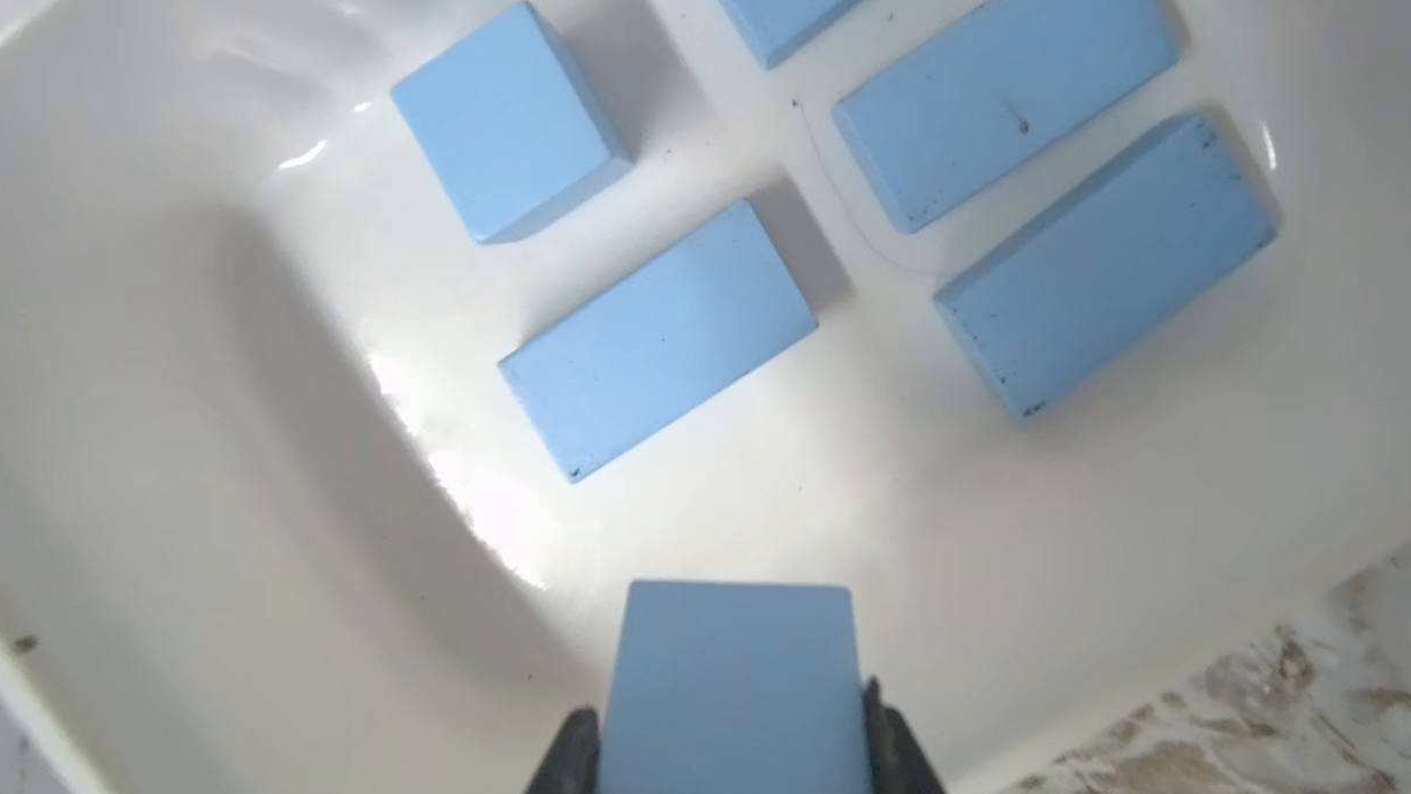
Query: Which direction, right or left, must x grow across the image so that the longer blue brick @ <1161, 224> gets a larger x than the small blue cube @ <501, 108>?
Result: right
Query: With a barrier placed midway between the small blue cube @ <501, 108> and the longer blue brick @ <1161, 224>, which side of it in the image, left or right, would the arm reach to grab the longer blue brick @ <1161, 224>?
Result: right
